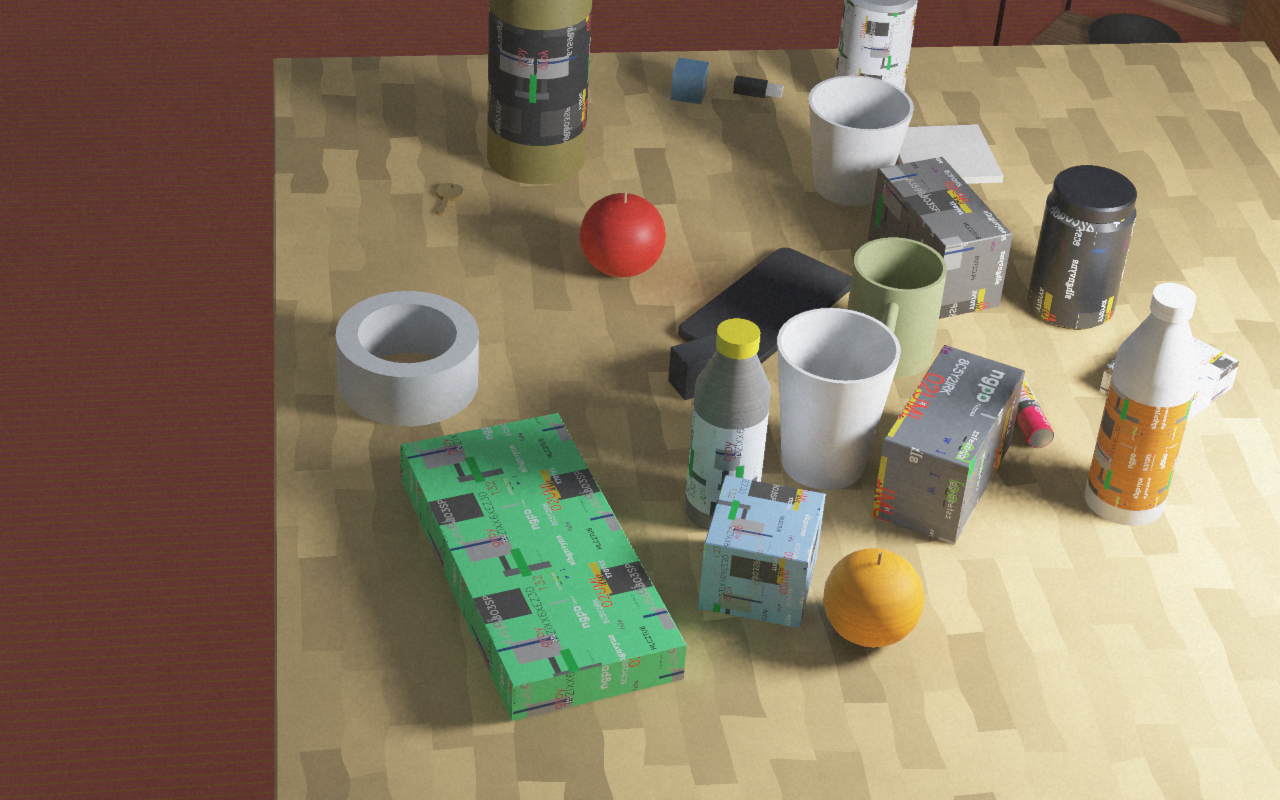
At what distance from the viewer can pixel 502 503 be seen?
1.632m

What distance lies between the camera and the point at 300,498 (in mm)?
1676

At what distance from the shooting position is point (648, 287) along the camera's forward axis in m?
1.905

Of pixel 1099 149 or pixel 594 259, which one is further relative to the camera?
pixel 1099 149

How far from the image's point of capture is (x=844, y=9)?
2.082m

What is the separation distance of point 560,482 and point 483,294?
0.283m

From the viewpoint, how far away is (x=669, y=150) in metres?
2.072

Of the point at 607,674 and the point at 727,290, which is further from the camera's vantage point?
the point at 727,290

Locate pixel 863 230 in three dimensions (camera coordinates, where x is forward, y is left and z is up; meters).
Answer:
(1.988, -0.195, 0.148)

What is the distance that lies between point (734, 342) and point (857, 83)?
1.710 feet

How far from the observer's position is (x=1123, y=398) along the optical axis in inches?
64.62

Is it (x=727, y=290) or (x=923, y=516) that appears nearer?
(x=923, y=516)

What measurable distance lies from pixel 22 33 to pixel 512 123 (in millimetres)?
1880

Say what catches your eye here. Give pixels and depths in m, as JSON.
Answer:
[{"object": "battery", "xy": [1033, 419], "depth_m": 1.762}, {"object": "box", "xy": [761, 551], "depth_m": 1.564}]

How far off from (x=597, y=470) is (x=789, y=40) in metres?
2.127

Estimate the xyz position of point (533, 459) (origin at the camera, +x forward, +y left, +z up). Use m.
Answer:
(1.672, 0.078, -0.044)

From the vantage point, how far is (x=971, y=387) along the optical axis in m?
1.699

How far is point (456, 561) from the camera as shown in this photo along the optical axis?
1582mm
